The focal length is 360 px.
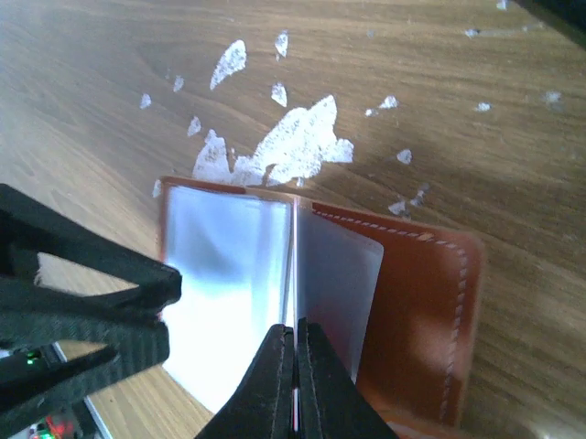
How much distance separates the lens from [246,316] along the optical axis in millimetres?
156

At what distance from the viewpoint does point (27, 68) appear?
34.2 cm

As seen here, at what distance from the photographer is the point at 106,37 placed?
0.233 metres

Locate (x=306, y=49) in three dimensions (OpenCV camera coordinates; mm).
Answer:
(4, -63, 132)

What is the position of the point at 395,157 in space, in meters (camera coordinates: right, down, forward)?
(0.032, -0.020, 0.113)

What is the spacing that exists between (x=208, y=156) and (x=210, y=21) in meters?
0.063

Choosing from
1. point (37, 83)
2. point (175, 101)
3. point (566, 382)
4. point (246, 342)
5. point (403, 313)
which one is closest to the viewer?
point (566, 382)

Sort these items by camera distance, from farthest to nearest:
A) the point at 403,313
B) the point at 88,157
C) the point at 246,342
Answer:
the point at 88,157
the point at 246,342
the point at 403,313

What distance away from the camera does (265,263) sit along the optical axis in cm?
14.6

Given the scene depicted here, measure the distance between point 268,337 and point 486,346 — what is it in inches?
2.44

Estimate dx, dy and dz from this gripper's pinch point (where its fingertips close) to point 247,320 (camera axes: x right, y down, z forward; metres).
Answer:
(-0.021, 0.010, 0.060)

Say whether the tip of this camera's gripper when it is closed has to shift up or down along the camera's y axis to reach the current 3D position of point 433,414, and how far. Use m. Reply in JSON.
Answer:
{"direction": "down", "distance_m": 0.026}

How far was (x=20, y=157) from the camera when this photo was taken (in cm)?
37.1

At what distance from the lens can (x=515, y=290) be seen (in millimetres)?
94

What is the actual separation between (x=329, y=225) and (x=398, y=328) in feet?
0.132

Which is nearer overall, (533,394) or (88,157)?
(533,394)

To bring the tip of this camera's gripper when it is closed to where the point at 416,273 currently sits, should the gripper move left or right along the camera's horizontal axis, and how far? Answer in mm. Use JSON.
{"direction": "right", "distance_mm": 36}

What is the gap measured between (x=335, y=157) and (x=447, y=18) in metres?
0.052

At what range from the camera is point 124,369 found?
0.361 feet

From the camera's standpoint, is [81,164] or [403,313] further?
[81,164]

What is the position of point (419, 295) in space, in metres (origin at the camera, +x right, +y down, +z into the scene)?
(0.038, 0.023, 0.108)

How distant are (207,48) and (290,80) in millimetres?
57

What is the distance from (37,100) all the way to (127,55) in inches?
6.89

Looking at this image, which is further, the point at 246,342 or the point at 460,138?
the point at 246,342

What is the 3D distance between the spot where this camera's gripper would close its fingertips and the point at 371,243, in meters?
0.041

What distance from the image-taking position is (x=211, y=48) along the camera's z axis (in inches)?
6.55

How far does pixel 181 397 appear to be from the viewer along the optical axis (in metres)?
0.198
